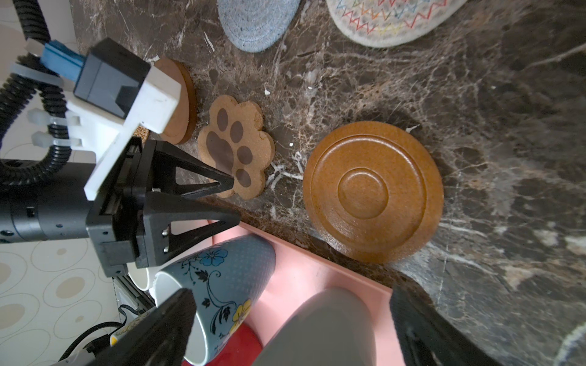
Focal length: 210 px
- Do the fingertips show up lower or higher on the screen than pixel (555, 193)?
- Lower
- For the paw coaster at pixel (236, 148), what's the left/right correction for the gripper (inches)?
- 2.4 in to the left
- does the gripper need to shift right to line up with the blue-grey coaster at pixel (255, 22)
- No
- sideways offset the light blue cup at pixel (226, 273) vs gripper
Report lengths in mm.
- 55 mm to the left
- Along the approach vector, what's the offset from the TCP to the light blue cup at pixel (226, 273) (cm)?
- 6.5 cm
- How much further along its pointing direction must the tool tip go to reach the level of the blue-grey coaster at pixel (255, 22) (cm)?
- 17.7 cm
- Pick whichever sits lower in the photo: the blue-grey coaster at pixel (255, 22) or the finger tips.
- The finger tips
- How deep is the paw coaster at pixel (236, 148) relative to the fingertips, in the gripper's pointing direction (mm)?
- 169 mm
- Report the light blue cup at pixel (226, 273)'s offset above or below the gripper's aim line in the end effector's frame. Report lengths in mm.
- 60 mm down
